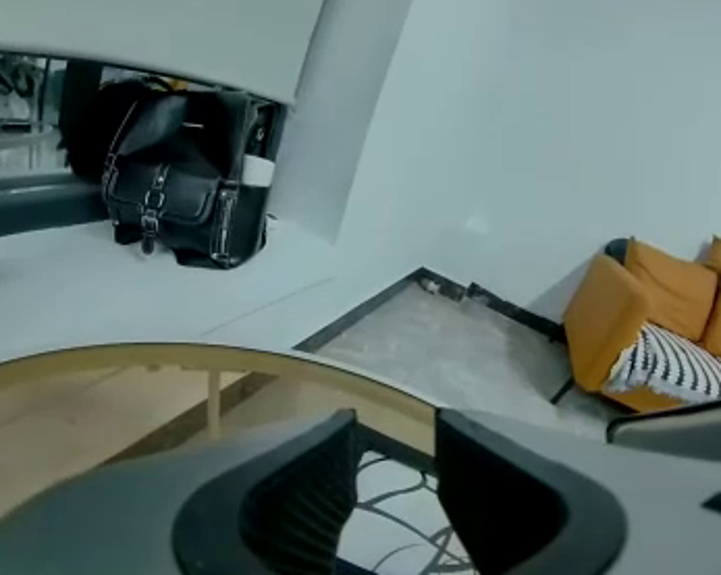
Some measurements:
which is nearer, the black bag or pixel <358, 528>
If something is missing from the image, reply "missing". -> Pixel <358, 528>
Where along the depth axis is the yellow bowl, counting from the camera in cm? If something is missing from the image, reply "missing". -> missing
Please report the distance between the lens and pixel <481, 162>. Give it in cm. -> 140.0 cm
